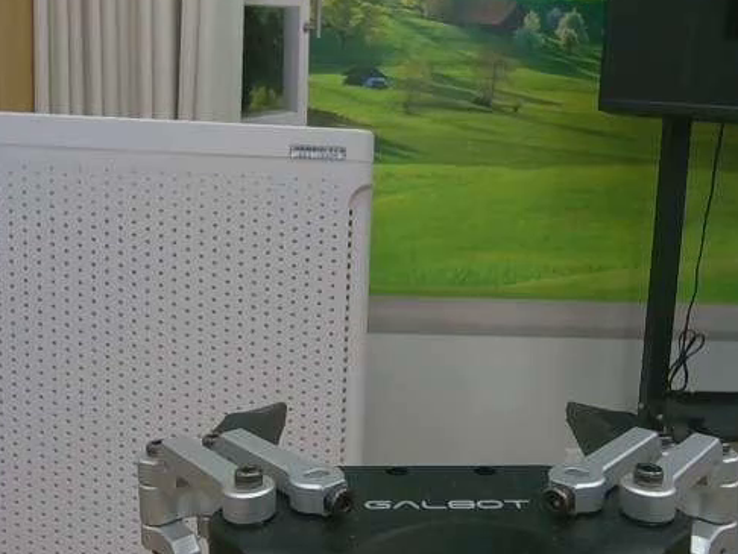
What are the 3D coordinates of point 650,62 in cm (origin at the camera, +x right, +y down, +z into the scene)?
(48.6, -37.0, 100.7)

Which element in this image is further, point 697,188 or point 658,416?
point 697,188

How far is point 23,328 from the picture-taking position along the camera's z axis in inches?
30.99

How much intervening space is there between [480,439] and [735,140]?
87.7cm

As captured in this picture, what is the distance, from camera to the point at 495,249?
4.284 feet

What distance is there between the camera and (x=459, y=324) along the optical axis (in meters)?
1.324

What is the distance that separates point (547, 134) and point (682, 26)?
34.1 cm

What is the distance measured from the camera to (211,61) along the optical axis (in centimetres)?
111.3

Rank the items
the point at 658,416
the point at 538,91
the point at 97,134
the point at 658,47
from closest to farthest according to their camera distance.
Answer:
the point at 97,134
the point at 658,47
the point at 658,416
the point at 538,91

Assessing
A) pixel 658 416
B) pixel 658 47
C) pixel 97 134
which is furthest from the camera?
pixel 658 416

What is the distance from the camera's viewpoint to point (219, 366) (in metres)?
0.795

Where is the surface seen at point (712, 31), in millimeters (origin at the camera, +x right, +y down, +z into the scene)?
(596, -427, 1004)

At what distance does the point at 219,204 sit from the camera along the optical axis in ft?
2.533

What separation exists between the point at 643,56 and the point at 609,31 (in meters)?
0.076

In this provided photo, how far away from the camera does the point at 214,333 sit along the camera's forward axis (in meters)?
0.791

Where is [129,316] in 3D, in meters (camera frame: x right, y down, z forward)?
(-0.309, 0.051, 0.787)

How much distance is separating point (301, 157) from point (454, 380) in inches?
29.24

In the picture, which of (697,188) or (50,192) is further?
(697,188)

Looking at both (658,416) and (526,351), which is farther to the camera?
(526,351)

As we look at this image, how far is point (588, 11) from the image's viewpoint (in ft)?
4.103

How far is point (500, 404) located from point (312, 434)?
25.93 inches

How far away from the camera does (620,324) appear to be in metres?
1.325

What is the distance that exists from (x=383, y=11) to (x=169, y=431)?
934 mm
